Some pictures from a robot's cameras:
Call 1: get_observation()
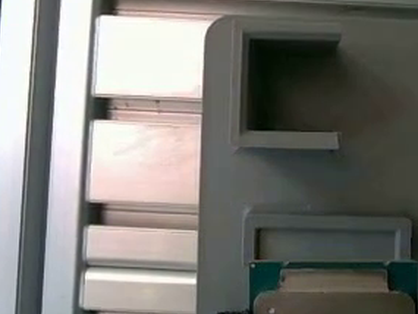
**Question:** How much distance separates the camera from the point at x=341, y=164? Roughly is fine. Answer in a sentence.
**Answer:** The depth at the point at x=341, y=164 is 21 centimetres.

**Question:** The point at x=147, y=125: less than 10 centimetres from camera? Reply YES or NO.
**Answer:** NO

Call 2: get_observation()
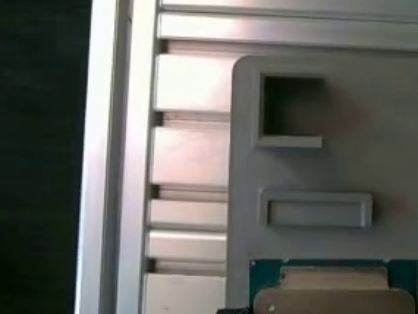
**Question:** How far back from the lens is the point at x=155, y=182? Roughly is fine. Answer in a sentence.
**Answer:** The point at x=155, y=182 lies at roughly 33 centimetres from the camera.

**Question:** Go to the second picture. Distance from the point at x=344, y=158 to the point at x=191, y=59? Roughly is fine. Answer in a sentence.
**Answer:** A straight line from the point at x=191, y=59 to the point at x=344, y=158 would be 10 centimetres long.

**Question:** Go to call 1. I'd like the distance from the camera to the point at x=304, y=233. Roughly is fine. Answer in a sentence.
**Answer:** The camera's distance to the point at x=304, y=233 comes out to 20 centimetres.

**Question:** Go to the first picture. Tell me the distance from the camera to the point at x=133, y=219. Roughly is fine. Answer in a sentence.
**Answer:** The camera's distance to the point at x=133, y=219 comes out to 23 centimetres.

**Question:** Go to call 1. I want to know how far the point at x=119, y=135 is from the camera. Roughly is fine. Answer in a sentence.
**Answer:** The depth at the point at x=119, y=135 is 23 centimetres.

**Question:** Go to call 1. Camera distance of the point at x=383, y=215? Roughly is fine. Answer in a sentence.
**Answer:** The distance between the lens and the point at x=383, y=215 is 21 centimetres.

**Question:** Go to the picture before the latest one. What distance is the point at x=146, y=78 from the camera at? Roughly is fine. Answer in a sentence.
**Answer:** Seen from the camera, the point at x=146, y=78 lies at a depth of 23 centimetres.

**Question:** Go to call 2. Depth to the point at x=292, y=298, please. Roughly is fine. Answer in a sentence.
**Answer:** The photo places the point at x=292, y=298 at a depth of 15 centimetres.

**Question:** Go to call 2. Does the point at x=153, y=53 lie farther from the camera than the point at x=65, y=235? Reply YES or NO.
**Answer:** NO

